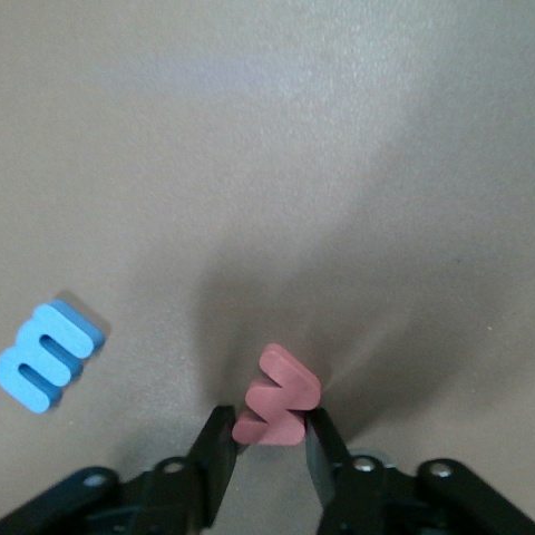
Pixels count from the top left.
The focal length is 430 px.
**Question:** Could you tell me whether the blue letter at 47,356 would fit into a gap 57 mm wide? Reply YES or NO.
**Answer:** YES

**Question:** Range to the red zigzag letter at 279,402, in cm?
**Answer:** approx. 14.5 cm

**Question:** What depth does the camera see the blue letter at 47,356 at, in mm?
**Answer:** approx. 149 mm

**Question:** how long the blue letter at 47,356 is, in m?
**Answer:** approx. 0.039 m

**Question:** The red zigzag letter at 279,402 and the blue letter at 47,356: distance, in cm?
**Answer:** approx. 8.3 cm

